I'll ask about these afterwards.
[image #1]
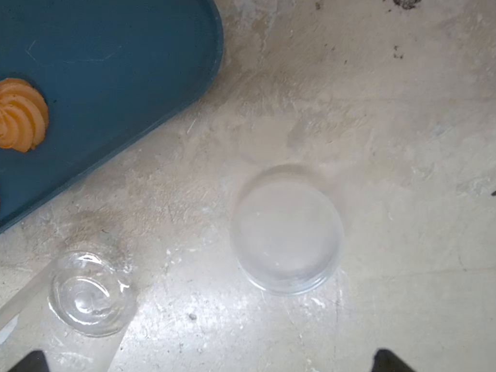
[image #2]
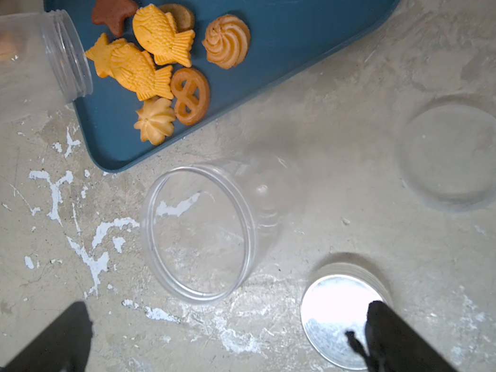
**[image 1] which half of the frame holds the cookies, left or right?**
Left.

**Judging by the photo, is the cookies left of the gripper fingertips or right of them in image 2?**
Left.

